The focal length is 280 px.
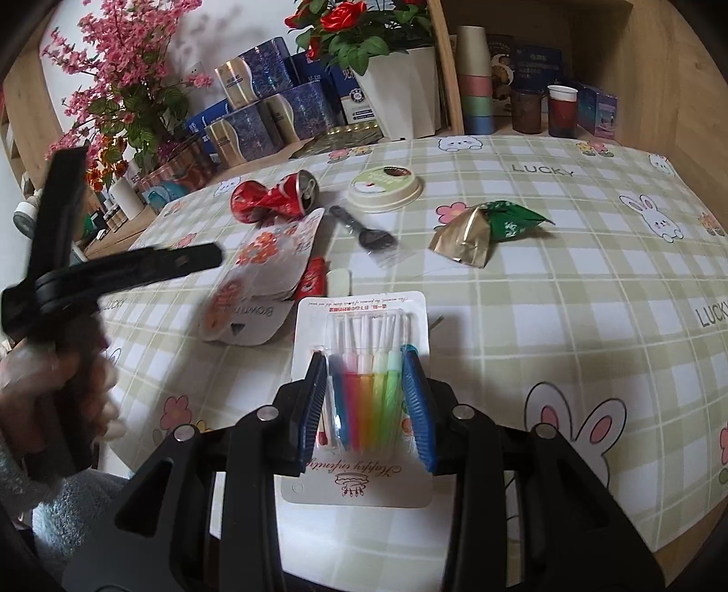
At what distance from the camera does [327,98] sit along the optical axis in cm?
61.6

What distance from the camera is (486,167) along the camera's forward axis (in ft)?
1.027

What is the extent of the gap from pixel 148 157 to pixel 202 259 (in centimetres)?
110.3

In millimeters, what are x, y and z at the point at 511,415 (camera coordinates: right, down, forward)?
(82, 69, 131)

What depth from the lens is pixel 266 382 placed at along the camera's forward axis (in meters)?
0.184

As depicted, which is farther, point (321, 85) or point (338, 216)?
point (321, 85)

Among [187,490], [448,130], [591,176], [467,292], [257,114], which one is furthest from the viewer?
[257,114]

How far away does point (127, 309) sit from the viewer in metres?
0.316

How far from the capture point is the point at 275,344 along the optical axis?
0.206m

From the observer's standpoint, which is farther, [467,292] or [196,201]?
[196,201]

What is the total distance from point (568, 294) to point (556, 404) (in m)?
0.087

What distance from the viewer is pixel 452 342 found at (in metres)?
0.172

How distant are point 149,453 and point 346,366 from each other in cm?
20.4

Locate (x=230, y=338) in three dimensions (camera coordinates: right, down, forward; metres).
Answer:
(-0.116, 0.040, 0.220)

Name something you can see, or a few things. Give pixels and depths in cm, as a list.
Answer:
- table (569, 283): 17.5 cm
- marker pack (360, 387): 12.5 cm

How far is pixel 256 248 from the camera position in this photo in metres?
0.303

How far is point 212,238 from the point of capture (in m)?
0.366

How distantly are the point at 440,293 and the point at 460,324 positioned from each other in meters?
0.032
